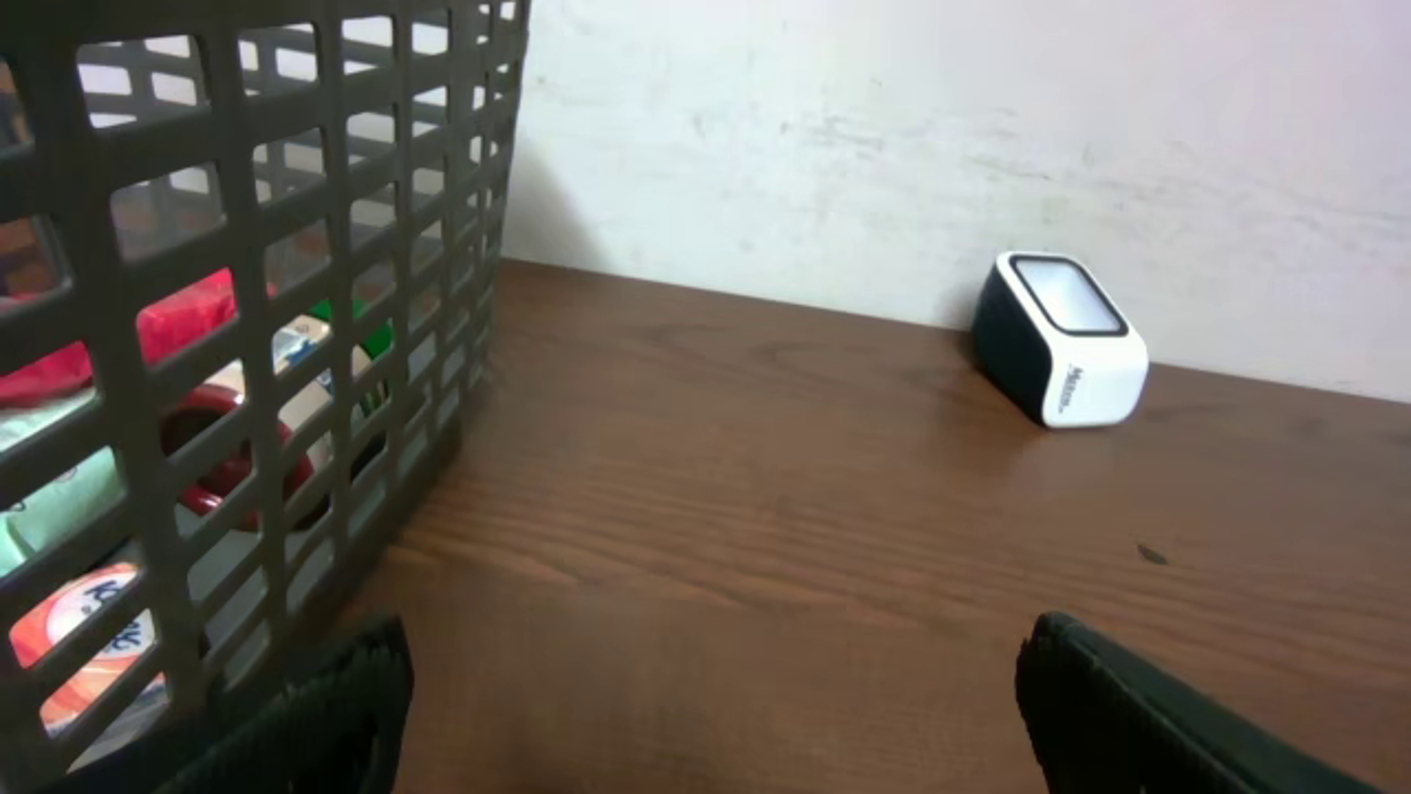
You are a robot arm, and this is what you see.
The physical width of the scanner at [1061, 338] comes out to 14.2 cm.
